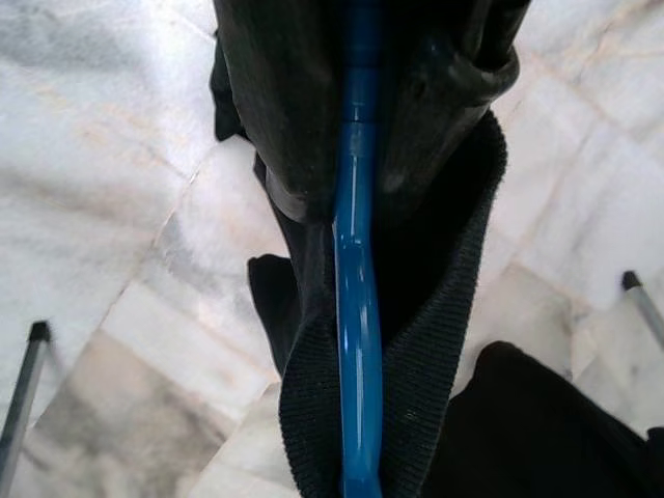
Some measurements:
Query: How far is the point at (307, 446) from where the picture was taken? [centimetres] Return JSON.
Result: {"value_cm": 9}
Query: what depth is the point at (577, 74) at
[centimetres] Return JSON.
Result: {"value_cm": 67}
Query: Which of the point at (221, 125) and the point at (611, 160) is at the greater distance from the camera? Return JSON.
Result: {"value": "point at (611, 160)"}
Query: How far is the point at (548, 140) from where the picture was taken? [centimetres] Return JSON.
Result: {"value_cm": 70}
